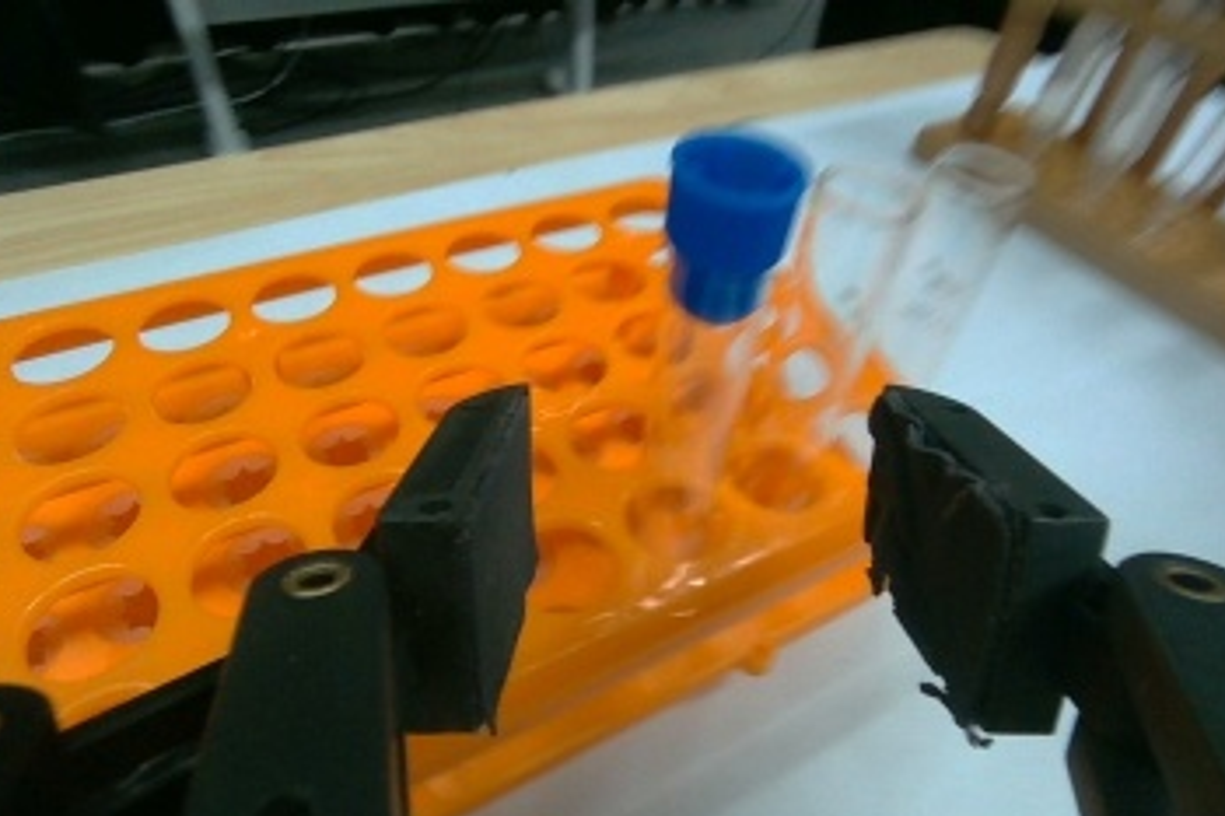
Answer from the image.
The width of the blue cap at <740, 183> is 0.015 m.
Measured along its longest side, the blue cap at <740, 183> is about 0.023 m.
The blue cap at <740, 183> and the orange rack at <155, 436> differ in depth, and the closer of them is the blue cap.
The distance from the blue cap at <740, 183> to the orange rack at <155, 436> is 0.117 m.
